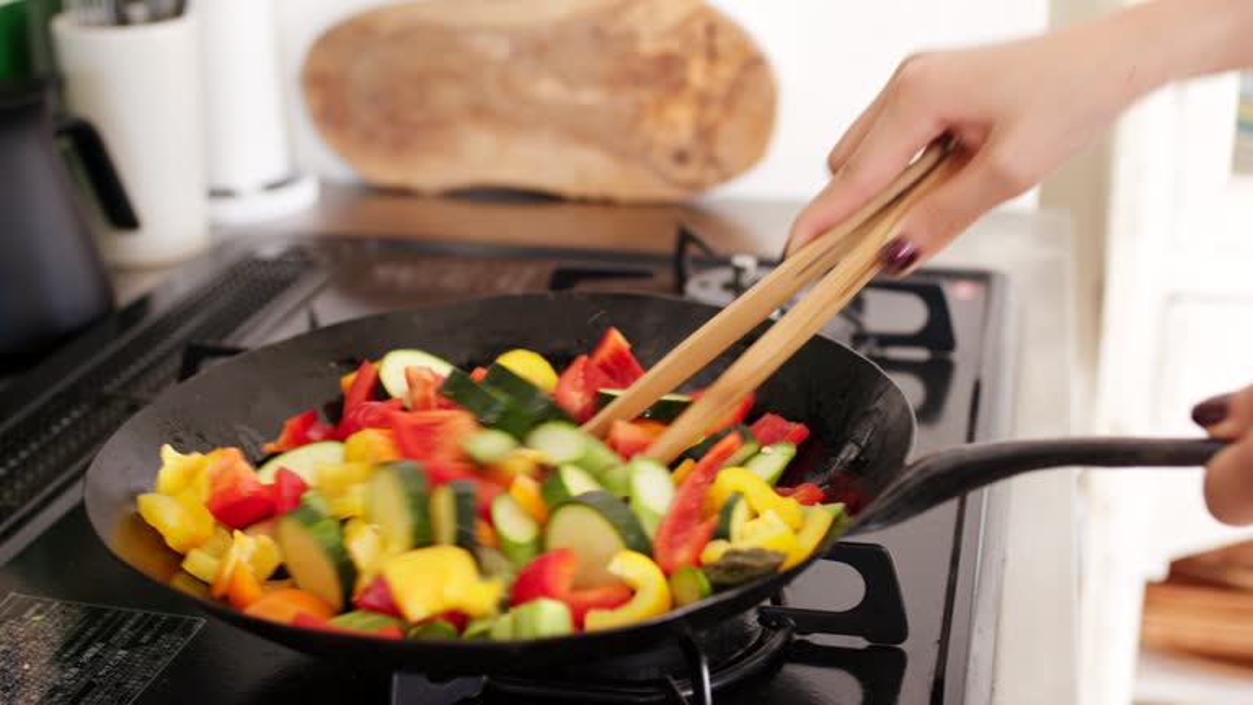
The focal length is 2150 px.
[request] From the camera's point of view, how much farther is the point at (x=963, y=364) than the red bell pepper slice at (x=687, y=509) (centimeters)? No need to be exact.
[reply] About 28cm
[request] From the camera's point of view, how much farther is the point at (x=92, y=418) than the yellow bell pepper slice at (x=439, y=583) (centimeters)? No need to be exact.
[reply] About 27cm
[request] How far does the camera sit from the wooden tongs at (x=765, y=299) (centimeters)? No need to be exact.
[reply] About 80cm
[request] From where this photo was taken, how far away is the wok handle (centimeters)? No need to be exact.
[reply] About 72cm
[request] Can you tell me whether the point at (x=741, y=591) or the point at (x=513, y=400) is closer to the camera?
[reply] The point at (x=741, y=591)
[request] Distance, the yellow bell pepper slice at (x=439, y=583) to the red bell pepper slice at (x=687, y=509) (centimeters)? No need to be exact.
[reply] About 10cm
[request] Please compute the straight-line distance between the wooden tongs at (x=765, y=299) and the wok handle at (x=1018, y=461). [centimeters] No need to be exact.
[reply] About 13cm
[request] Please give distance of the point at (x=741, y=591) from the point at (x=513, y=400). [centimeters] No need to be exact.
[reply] About 16cm
